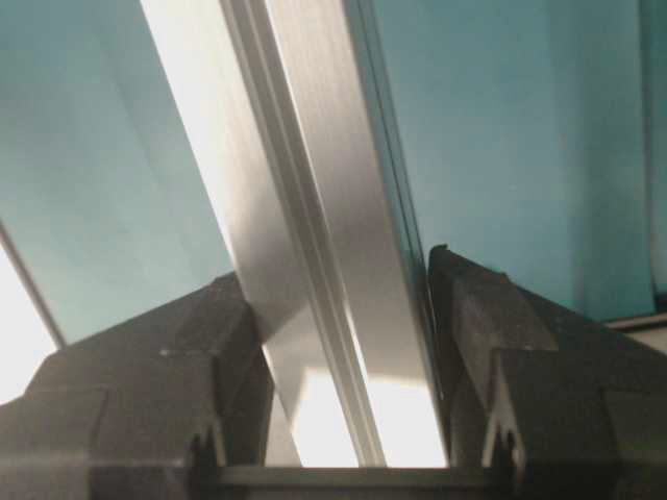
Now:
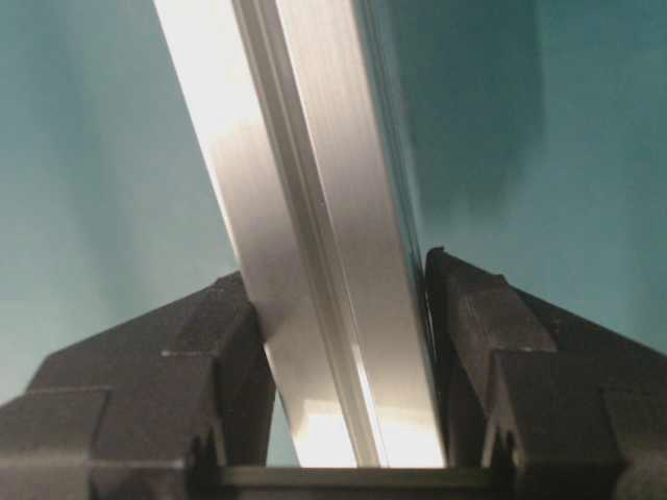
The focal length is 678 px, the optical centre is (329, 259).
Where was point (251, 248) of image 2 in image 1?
moved
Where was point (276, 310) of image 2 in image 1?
moved
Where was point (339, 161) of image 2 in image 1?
moved
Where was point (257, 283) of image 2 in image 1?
moved
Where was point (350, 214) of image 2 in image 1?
moved
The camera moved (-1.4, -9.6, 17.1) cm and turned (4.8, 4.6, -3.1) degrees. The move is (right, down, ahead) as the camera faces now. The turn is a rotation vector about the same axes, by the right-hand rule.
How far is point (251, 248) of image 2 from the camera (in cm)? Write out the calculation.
Same point in image 1: it moved, so can't triangulate
Depth by eye ≈ 11.8 cm
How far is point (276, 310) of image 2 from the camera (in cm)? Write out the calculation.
Same point in image 1: it moved, so can't triangulate
Depth by eye ≈ 12.2 cm
